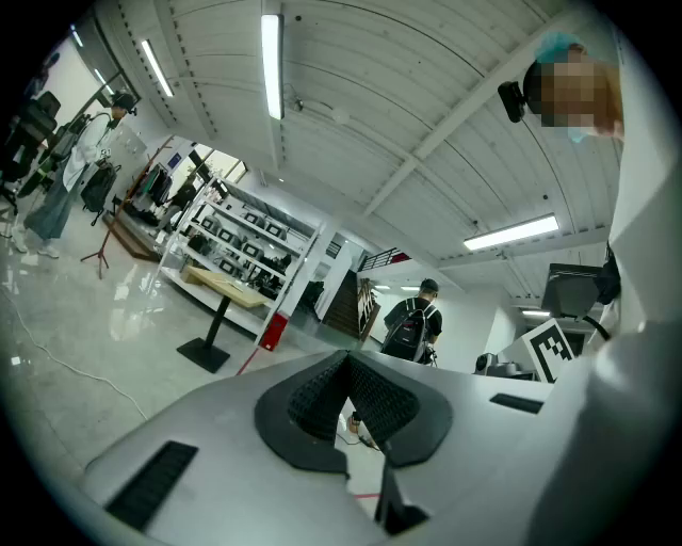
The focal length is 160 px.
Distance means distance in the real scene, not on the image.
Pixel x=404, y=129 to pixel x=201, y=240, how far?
Just about 121.6 inches.
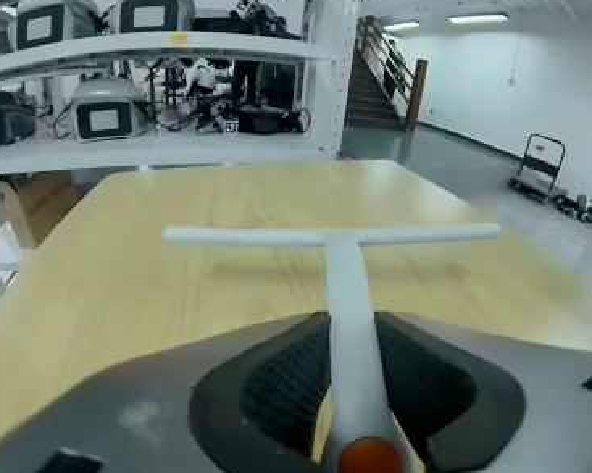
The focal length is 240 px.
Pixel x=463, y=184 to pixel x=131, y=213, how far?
Just about 94.3 inches.
